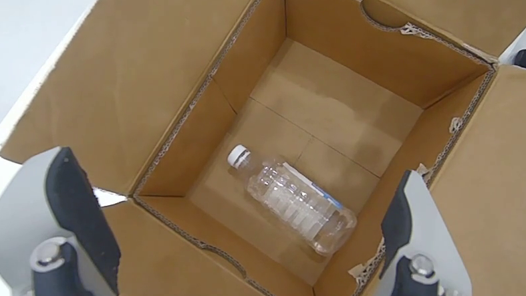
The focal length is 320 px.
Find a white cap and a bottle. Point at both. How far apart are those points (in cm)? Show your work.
White cap: pixel (238, 151), depth ≈ 42.8 cm
Bottle: pixel (295, 200), depth ≈ 40.4 cm
Offset across the image ≈ 9.5 cm
Depth offset = 42.8 - 40.4 = 2.4 cm
Total distance = sqrt(offset across the image^2 + depth offset^2) = sqrt(9.5^2 + 2.4^2) = 9.8 cm
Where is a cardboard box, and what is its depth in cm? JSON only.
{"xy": [348, 55], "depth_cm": 43.0}
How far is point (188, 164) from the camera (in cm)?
40.3
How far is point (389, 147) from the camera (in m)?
0.440
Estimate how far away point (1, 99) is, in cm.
126.8
